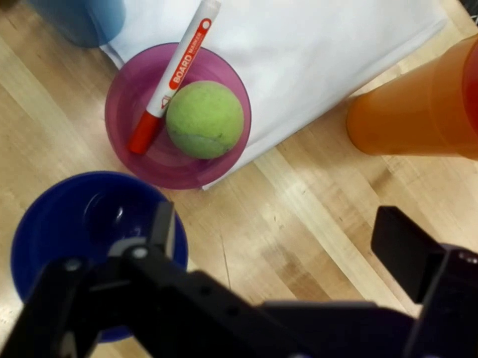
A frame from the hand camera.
If the camera were pointing due north, would the dark blue cup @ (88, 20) be west or east of the green ball?
Answer:
West.
Would someone who claims the purple bowl @ (166, 168) lies right of the image centre be mistaken?
Answer:
Yes.
To reach the green ball starting at the dark blue cup, which would be the wrong way to move in the image, left or right?
Answer:
Left.
Moving the purple bowl @ (166, 168) the least distance sideways to touch a side border, which border, left or right, would it touch?
Answer:
Left.
